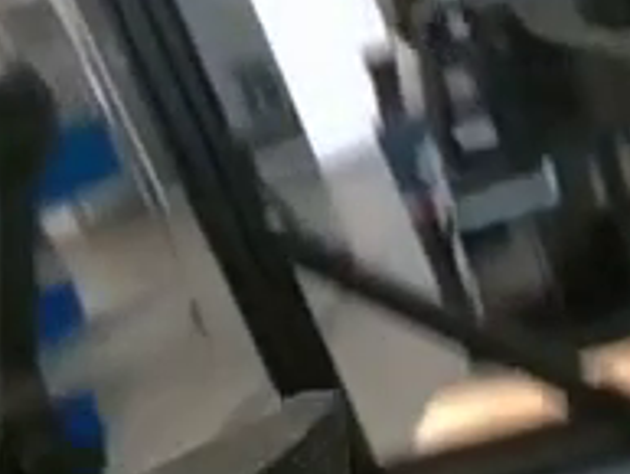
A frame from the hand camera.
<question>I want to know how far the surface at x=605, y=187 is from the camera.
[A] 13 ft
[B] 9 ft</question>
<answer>B</answer>
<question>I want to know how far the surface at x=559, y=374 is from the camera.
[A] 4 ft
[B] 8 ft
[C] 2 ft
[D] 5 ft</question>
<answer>C</answer>
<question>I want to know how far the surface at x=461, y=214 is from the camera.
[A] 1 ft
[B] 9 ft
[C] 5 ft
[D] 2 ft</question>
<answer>B</answer>
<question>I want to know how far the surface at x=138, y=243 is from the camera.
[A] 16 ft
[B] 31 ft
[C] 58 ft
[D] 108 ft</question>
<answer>A</answer>
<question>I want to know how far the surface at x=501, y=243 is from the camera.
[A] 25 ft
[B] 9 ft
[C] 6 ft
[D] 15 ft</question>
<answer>B</answer>
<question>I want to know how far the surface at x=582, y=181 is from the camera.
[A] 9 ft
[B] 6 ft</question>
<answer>A</answer>
